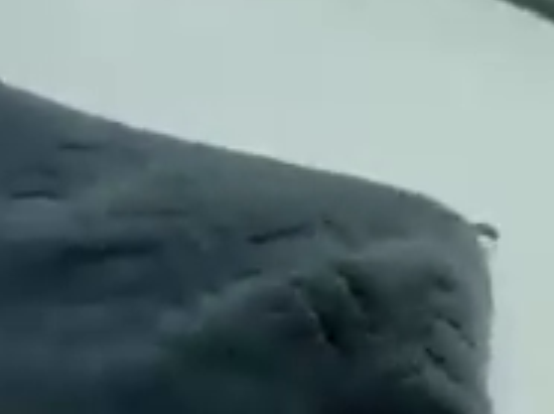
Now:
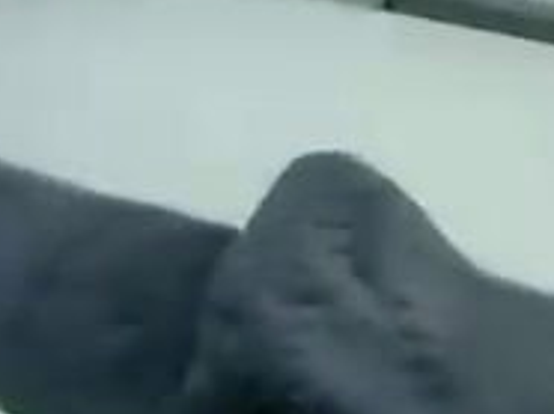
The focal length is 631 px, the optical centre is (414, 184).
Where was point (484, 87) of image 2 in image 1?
[496, 57]
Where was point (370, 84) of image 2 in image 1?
[382, 34]
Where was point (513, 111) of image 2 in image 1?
[531, 89]
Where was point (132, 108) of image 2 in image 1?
[118, 23]
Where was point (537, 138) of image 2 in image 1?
out of view
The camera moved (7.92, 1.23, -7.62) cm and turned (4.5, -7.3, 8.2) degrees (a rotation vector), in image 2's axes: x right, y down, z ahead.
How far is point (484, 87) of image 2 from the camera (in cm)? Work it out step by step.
Same point in image 1: (496, 57)
Lens distortion: small
Corrected for the turn = (496, 57) rotated by (-4.5, 7.3, -8.2) degrees = (562, 89)
Disparity in x = 562 - 484 = 78 px
Pixels from centre = 562 - 414 = 148 px
Depth = (focal length · move right - pixels from centre · move ahead) / disparity = (631 · 7.92 - 148 · (-7.62)) / 78 = (4997.52 - (-1127.76)) / 78 = 6125.28 / 78 = 78.5 cm
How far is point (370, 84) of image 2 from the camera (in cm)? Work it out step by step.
Same point in image 1: (382, 34)
Lens distortion: small
Corrected for the turn = (382, 34) rotated by (-4.5, 7.3, -8.2) degrees = (445, 86)
Disparity in x = 445 - 370 = 75 px
Pixels from centre = 445 - 414 = 31 px
Depth = (focal length · move right - pixels from centre · move ahead) / disparity = (631 · 7.92 - 31 · (-7.62)) / 75 = (4997.52 - (-236.22)) / 75 = 5233.74 / 75 = 69.8 cm
